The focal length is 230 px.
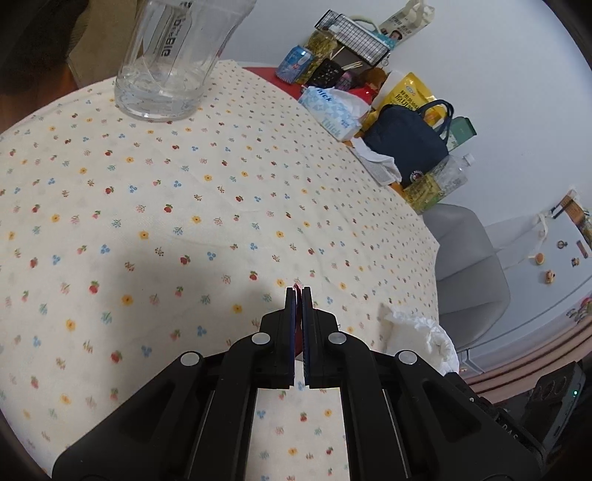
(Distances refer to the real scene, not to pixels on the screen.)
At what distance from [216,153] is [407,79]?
2.287 feet

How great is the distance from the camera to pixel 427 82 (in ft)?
2.061

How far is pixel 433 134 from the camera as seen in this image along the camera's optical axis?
1.651ft

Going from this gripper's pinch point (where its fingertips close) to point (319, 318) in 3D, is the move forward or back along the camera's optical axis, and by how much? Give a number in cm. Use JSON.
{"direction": "back", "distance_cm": 3.3}

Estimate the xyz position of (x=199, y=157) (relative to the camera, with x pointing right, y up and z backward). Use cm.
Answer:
(-9.9, 8.3, -21.0)

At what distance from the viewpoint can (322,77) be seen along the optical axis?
619mm

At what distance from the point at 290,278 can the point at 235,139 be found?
0.182 metres

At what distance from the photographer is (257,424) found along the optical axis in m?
0.118

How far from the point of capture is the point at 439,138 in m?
0.507

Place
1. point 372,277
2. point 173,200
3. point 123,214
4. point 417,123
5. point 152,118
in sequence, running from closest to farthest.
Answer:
point 123,214, point 173,200, point 152,118, point 372,277, point 417,123

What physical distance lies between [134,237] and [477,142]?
113.4 centimetres

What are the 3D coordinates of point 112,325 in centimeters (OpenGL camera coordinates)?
(-11.3, -5.5, -9.9)

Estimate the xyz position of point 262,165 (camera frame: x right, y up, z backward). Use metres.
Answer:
(-0.040, 0.087, -0.264)

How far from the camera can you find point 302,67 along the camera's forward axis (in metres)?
0.483

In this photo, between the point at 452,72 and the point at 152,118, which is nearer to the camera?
the point at 152,118

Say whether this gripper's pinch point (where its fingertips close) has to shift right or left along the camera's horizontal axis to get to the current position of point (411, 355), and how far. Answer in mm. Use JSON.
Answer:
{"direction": "right", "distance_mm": 38}

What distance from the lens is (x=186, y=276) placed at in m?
0.148

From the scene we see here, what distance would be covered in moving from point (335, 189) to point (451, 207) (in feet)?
1.852

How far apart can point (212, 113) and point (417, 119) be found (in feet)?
1.726

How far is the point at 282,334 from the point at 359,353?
0.096ft

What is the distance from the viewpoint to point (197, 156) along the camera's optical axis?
0.209 m

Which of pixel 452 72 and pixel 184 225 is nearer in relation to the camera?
pixel 184 225

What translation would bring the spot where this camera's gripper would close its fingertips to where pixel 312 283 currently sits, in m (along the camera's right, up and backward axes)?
(0.016, -0.009, -0.084)

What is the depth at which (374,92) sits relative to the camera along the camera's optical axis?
1.633ft

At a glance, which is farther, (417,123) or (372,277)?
(417,123)

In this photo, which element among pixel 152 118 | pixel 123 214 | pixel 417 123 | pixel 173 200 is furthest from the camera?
pixel 417 123

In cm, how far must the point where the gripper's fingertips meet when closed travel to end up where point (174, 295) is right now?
8.3
